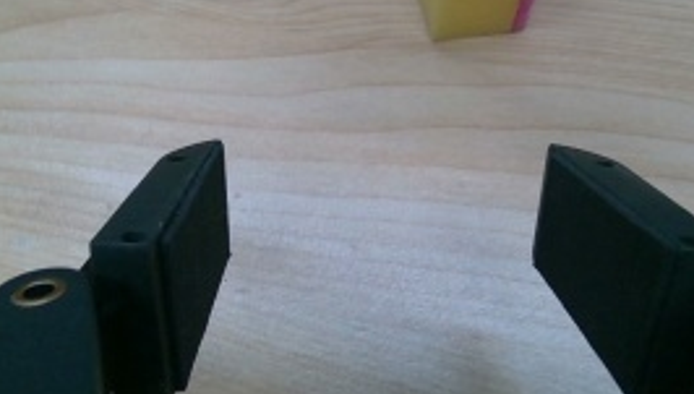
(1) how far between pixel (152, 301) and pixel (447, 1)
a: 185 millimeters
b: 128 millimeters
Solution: b
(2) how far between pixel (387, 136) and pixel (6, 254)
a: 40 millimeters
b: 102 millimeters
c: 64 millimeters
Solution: b
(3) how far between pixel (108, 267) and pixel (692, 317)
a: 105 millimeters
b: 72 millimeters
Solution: b
